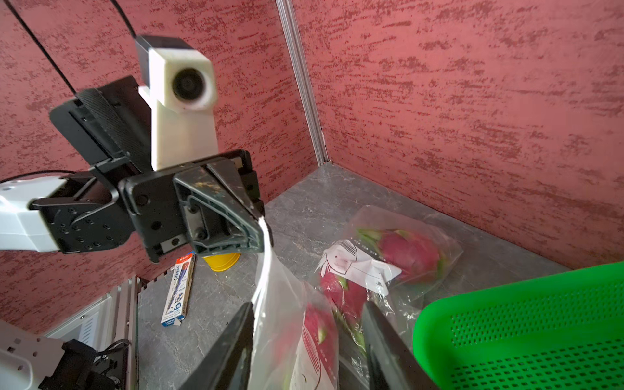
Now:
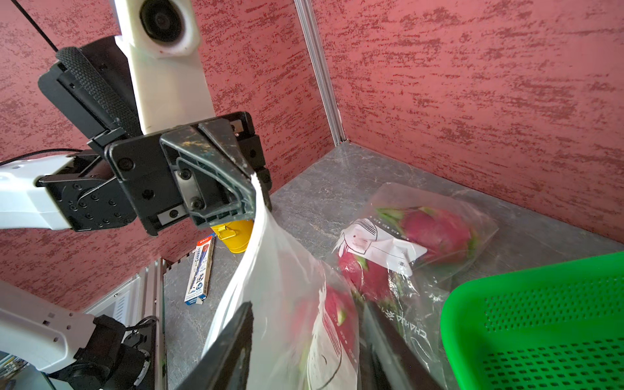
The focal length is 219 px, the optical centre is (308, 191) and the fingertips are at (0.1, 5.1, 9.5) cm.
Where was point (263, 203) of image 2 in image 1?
[269, 243]
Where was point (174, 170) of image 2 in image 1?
[184, 204]
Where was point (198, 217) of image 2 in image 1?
[200, 247]
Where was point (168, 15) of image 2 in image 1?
[193, 79]
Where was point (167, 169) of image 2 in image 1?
[177, 203]
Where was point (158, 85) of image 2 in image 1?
[174, 131]
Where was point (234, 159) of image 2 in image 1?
[242, 200]
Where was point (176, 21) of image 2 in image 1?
[199, 84]
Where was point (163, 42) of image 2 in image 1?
[186, 99]
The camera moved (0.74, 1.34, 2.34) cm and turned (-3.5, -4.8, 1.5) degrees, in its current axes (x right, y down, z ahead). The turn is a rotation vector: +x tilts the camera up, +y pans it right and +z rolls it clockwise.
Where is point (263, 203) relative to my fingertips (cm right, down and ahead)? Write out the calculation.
Same point in image 1: (269, 243)
Lens distortion: small, but non-square pixels can throw off triangulation
Depth ≈ 10.5 cm
Right of the camera = (x − centre x) × depth / focal length = (263 − 308) × 10.5 / 219 = -2.2 cm
Down from the camera = (y − centre y) × depth / focal length = (203 − 191) × 10.5 / 219 = 0.6 cm
Offset = (right, down, depth) − fingertips = (-2.2, 0.6, 10.5) − (0.1, 5.1, 9.5) = (-2.3, -4.5, 1.0) cm
Is that point where the fingertips would close? no
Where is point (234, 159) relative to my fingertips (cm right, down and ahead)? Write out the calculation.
Same point in image 1: (242, 200)
Lens distortion: small, but non-square pixels can throw off triangulation
Depth ≈ 12.4 cm
Right of the camera = (x − centre x) × depth / focal length = (234 − 308) × 12.4 / 219 = -4.2 cm
Down from the camera = (y − centre y) × depth / focal length = (159 − 191) × 12.4 / 219 = -1.8 cm
Offset = (right, down, depth) − fingertips = (-4.2, -1.8, 12.4) − (0.1, 5.1, 9.5) = (-4.3, -6.9, 2.9) cm
Is that point where the fingertips would close? no
